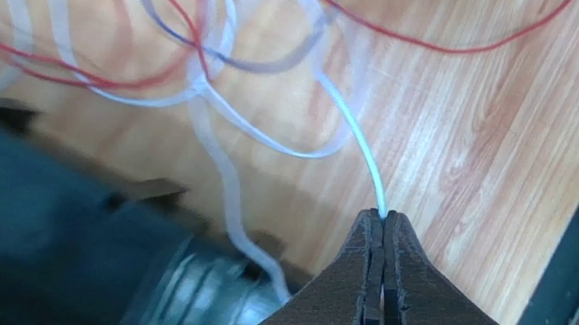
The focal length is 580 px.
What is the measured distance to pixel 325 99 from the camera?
325mm

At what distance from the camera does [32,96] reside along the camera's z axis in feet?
1.11

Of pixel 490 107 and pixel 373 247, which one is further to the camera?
pixel 490 107

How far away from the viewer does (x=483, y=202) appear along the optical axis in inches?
12.56

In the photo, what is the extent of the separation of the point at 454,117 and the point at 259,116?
110 mm

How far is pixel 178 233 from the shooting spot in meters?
0.25

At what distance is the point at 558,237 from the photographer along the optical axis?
0.32 meters

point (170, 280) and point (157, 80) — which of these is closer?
point (170, 280)

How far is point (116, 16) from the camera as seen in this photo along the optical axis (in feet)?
1.09

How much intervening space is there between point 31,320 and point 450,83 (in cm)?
26.3

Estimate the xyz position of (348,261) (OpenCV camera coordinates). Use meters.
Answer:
(0.011, 0.018, 0.105)

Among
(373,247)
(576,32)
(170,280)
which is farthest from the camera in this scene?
(576,32)

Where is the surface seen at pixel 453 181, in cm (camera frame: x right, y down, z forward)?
(9.4, 1.1, 32.0)

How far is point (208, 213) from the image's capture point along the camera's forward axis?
0.33 metres

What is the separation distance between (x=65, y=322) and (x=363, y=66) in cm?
21.4

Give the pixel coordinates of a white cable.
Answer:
(357, 143)

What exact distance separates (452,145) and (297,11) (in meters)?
0.12

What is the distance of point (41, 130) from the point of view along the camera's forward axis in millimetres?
338
